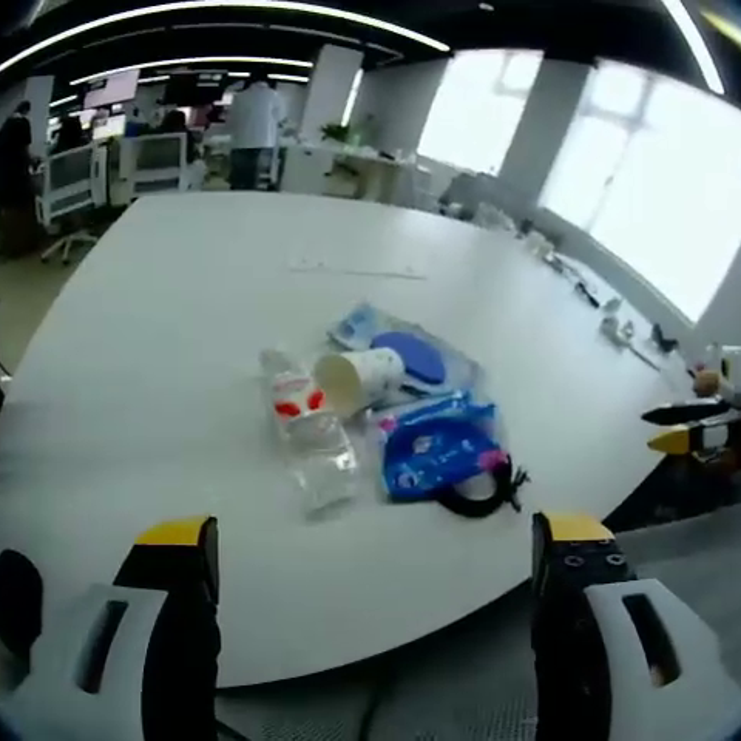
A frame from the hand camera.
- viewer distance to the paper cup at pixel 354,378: 30.7cm
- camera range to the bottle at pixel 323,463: 27.4cm
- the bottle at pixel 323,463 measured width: 5.2cm
